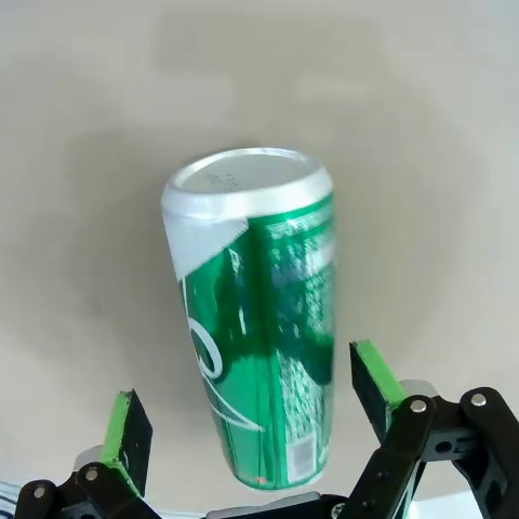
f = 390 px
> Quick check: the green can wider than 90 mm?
No
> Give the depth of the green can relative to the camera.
I'd estimate 115 mm.
